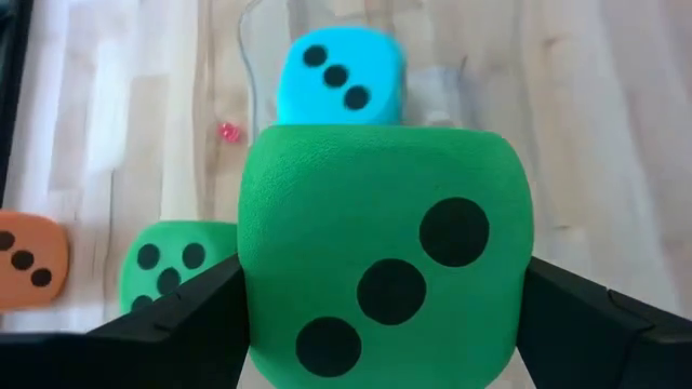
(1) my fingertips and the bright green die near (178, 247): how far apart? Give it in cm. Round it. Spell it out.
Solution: Seventeen centimetres
